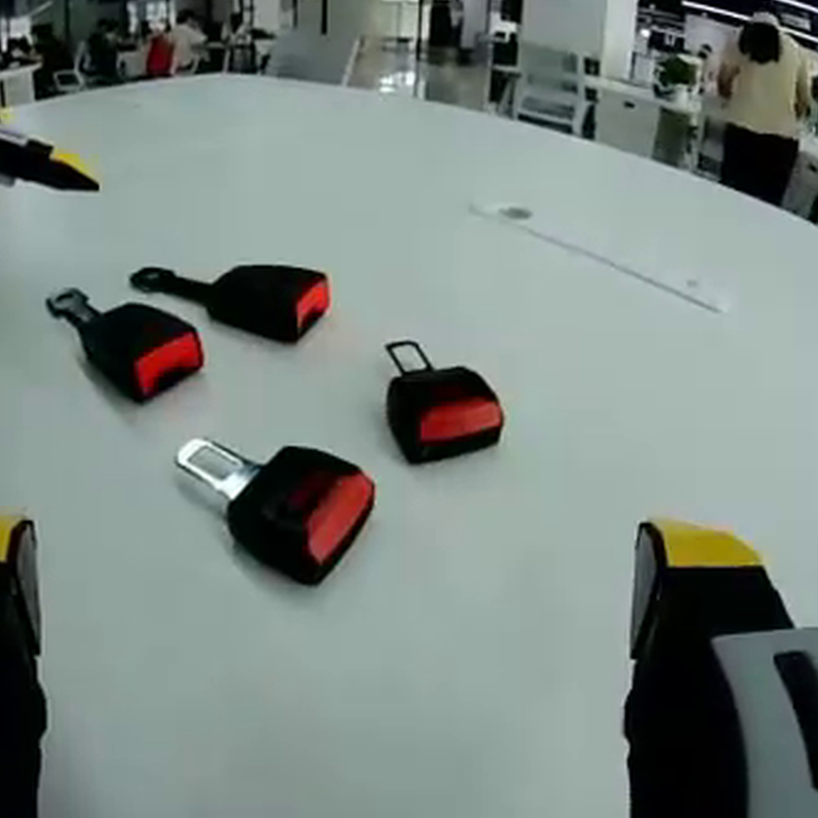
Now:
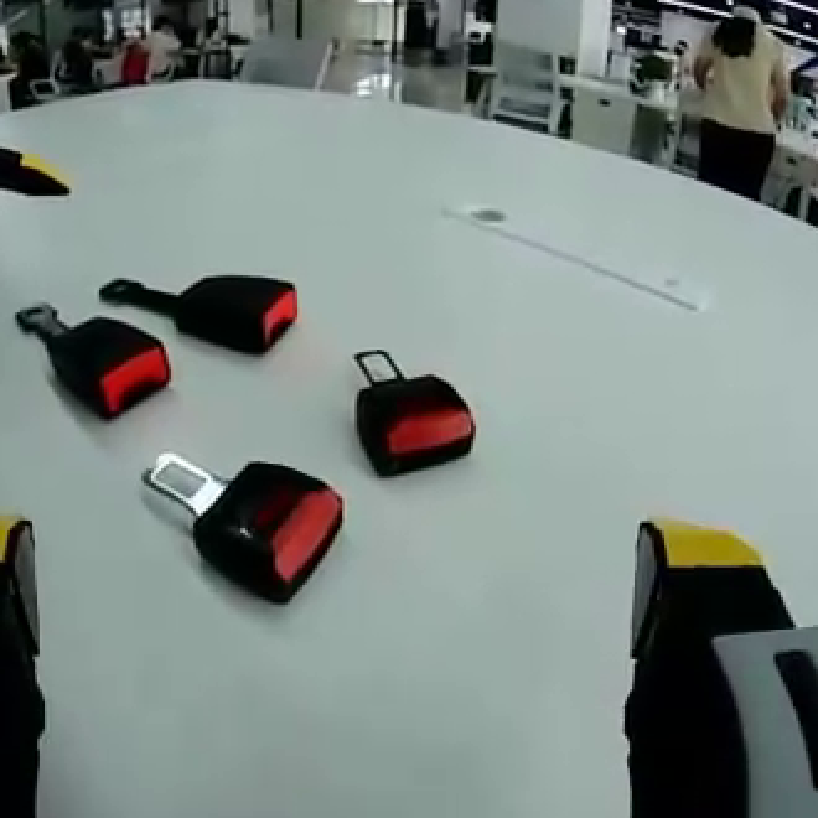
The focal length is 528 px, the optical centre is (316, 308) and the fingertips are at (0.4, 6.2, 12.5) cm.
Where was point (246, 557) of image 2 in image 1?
[279, 539]
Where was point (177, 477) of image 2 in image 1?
[209, 460]
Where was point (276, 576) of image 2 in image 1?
[309, 558]
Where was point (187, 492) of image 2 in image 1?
[219, 475]
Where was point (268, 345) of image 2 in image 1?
[301, 334]
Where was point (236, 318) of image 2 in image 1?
[269, 307]
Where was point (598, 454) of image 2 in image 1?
[620, 448]
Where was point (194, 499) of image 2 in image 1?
[226, 483]
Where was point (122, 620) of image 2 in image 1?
[151, 602]
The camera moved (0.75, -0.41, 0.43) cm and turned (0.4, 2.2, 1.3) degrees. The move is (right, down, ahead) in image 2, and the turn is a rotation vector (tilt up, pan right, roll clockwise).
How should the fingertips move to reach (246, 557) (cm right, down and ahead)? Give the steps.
Match in image 1: (279, 539)
Lens distortion: too large to triangulate
Depth by eye ≈ 18.7 cm
Right of the camera ≈ -2.7 cm
Down from the camera ≈ 9.7 cm
Offset = (right, down, depth) − fingertips = (-2.7, 9.7, 18.7) − (0.4, 6.2, 12.5) = (-3.1, 3.5, 6.2) cm
Would the fingertips close on that exact spot? no
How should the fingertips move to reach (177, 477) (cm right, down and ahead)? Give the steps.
Match in image 1: (209, 460)
Lens distortion: too large to triangulate
Depth by eye ≈ 23.5 cm
Right of the camera ≈ -6.6 cm
Down from the camera ≈ 8.0 cm
Offset = (right, down, depth) − fingertips = (-6.6, 8.0, 23.5) − (0.4, 6.2, 12.5) = (-7.0, 1.8, 11.0) cm
Would the fingertips close on that exact spot? no
